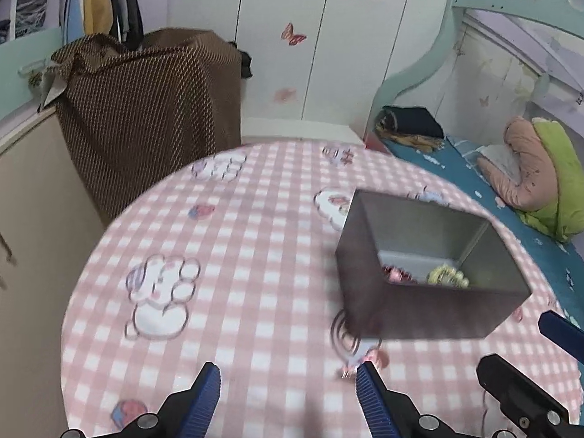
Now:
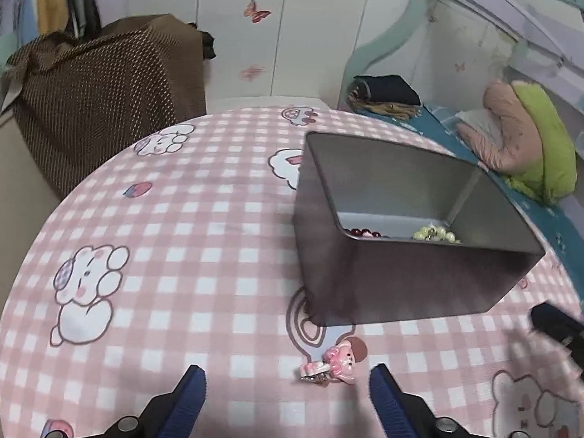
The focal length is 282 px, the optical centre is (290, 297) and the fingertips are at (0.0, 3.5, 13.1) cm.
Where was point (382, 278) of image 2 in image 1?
[404, 308]
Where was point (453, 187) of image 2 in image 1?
[465, 234]
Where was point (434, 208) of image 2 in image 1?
[449, 250]
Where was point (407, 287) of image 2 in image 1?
[421, 315]
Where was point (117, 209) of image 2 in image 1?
[183, 227]
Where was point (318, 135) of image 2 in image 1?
[365, 193]
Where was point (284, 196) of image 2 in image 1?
[328, 232]
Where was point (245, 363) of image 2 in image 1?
[299, 363]
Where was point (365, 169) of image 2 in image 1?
[396, 219]
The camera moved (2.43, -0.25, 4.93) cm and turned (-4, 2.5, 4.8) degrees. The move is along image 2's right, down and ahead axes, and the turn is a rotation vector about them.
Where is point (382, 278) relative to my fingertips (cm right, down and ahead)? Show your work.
In image 1: (404, 308)
Lens distortion: small
With the camera's turn undone = (404, 308) rotated by (4, -2.5, -4.8) degrees = (390, 279)
Disparity in x = 390 - 382 = 8 px, too small to triangulate
Depth: about 12.1 cm
Right of the camera: about 4.1 cm
Down from the camera: about -0.8 cm
From the fingertips = (right, down, depth) - fingertips = (4.1, -0.8, 12.1) - (0.0, 3.5, 13.1) = (4.1, -4.3, -1.0) cm
Between the fingers? no
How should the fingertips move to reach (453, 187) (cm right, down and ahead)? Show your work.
In image 1: (465, 234)
Lens distortion: too large to triangulate
Depth: about 18.7 cm
Right of the camera: about 13.2 cm
Down from the camera: about -8.9 cm
From the fingertips = (right, down, depth) - fingertips = (13.2, -8.9, 18.7) - (0.0, 3.5, 13.1) = (13.2, -12.4, 5.6) cm
Between the fingers? no
